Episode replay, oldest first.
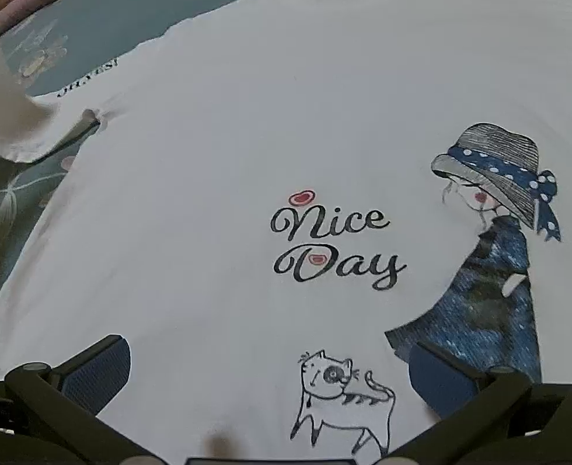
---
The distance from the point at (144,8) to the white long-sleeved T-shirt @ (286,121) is 456 mm.
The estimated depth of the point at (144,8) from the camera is 586 mm.
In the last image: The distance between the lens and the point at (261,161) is 277 mm.
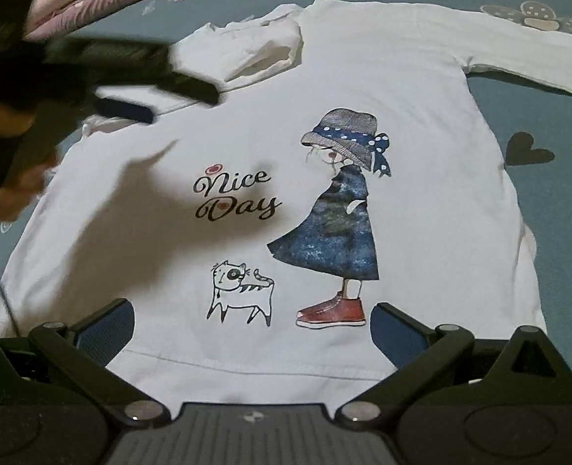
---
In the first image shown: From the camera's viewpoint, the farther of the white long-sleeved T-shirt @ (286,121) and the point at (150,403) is the white long-sleeved T-shirt @ (286,121).
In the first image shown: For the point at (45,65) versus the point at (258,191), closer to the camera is the point at (258,191).
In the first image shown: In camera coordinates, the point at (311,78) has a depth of 314 mm.
